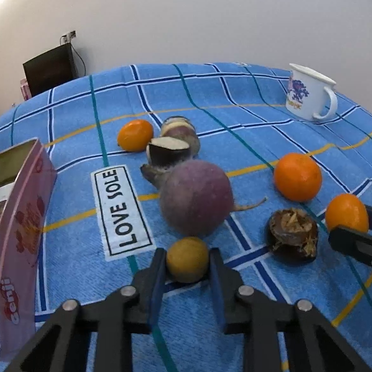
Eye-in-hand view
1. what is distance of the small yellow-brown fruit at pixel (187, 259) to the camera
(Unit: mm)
104 mm
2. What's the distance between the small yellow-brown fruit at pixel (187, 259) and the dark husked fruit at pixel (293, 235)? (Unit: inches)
3 in
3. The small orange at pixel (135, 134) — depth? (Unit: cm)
19 cm
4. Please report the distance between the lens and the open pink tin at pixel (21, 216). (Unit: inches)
4 in
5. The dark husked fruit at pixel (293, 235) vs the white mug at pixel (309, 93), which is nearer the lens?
The dark husked fruit
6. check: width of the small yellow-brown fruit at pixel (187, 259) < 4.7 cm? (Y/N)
Y
